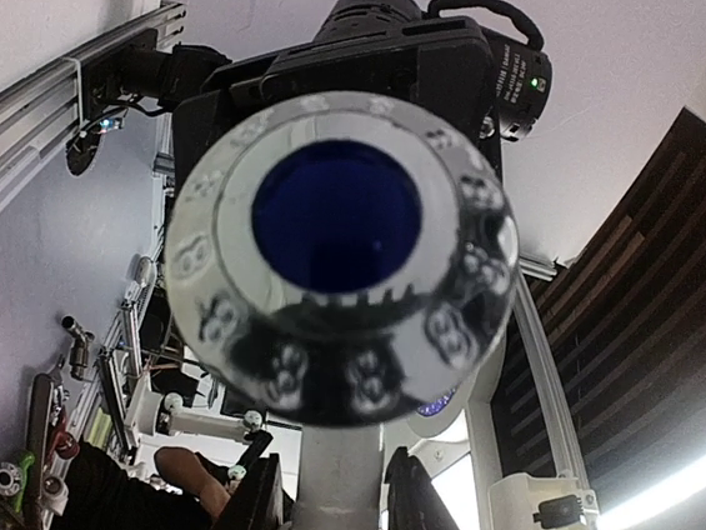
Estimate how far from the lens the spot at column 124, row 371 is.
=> 0.856 m
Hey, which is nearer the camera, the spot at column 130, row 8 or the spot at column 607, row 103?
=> the spot at column 130, row 8
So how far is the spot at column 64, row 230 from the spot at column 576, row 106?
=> 0.834 m
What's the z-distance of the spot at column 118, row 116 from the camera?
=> 0.486 m
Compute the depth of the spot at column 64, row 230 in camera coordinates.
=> 0.456 m
